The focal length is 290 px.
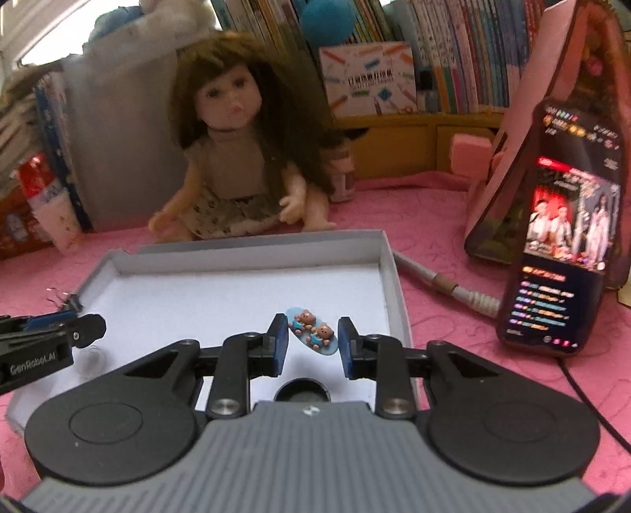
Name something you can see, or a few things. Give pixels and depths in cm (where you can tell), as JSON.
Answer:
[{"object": "black cap", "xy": [301, 390], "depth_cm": 16.2}, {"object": "lit phone", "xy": [559, 252], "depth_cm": 13.8}, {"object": "cable", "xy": [465, 292]}]

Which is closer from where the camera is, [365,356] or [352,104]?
[365,356]

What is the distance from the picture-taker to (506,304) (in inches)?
6.31

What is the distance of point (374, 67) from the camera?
30.8 centimetres

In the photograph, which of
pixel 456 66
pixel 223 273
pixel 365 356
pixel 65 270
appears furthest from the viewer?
pixel 65 270

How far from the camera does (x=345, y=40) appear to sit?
30.4 centimetres

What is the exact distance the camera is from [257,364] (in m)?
0.093

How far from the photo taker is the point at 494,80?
0.322 metres

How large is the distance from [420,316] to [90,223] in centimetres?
51.8

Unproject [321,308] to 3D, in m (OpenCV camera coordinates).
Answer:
(0.007, 0.044, 0.224)

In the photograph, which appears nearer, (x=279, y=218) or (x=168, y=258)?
(x=168, y=258)

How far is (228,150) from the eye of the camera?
29.2cm

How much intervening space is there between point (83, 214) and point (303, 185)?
40.3 centimetres

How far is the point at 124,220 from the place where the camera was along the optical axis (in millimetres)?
404

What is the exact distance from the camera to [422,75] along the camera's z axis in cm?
31.2

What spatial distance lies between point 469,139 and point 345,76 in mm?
176

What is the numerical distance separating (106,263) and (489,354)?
377 mm

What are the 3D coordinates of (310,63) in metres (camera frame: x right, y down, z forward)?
(-0.002, -0.227, 0.304)
